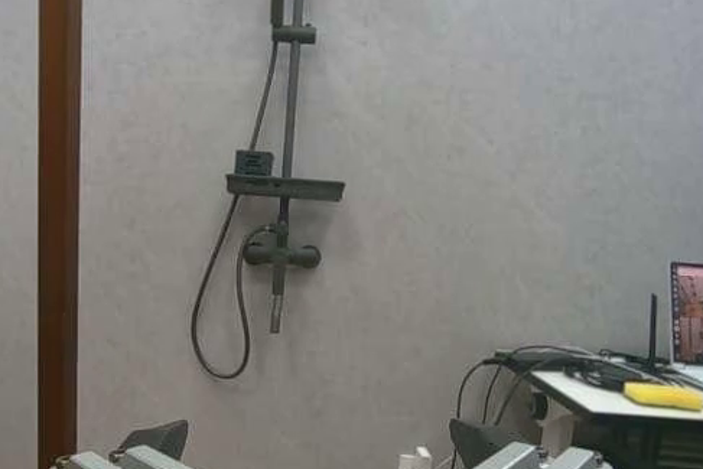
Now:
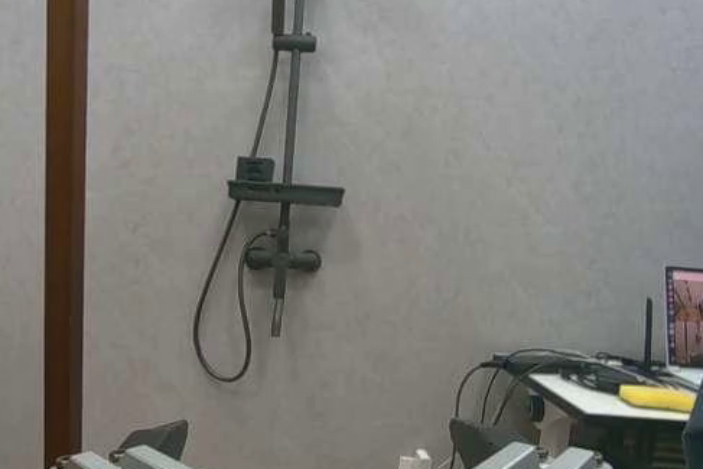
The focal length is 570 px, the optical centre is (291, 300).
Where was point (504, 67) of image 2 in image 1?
[507, 59]
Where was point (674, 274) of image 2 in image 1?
[679, 270]
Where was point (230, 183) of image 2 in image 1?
[228, 177]
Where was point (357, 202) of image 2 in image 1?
[357, 197]
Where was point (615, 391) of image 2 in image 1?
[620, 389]
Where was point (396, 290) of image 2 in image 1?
[396, 287]
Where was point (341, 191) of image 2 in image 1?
[341, 185]
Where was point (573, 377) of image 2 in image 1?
[577, 374]
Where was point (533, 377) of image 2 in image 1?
[536, 374]
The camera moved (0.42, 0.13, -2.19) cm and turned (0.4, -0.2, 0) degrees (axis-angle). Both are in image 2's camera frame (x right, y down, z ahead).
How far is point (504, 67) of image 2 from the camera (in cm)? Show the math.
Match in image 1: (507, 59)
Lens distortion: small
With the camera's turn undone = (507, 59) rotated by (-0.4, 0.2, 0) degrees = (509, 63)
Parallax in x = 509 - 504 = 5 px, too small to triangulate
Estimated depth ≈ 142.4 cm
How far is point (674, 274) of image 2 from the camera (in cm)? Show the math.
Match in image 1: (679, 270)
Lens distortion: small
With the camera's turn undone = (679, 270) rotated by (-0.4, 0.2, 0) degrees = (682, 274)
Parallax in x = 682 - 674 = 8 px, too small to triangulate
Estimated depth ≈ 128.2 cm
